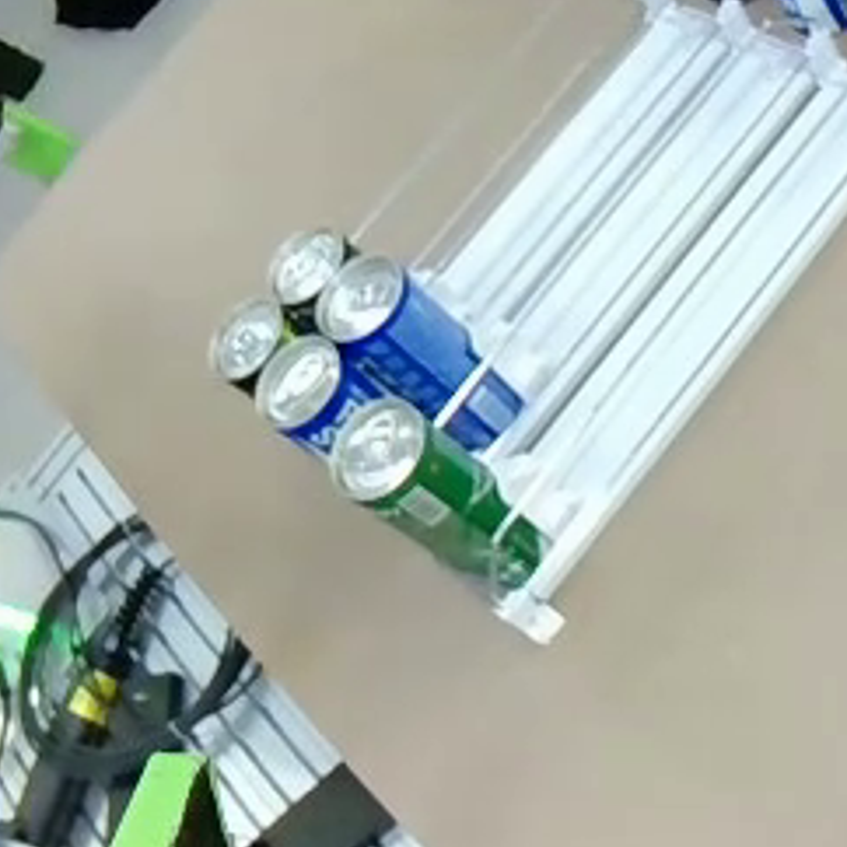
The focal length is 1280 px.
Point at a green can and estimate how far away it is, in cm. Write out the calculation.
Pixel: (400, 467)
Edges: (414, 537), (470, 452)
Span in the image = √((470 − 414)² + (537 − 452)²) = 102 px
Physical span ≈ 4.8 cm
Depth = focal length × physical span / span in the image = 1280 × 4.8 / 102 = 60.2 cm
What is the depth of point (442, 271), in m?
0.816
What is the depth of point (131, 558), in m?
1.035
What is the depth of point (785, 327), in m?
0.687
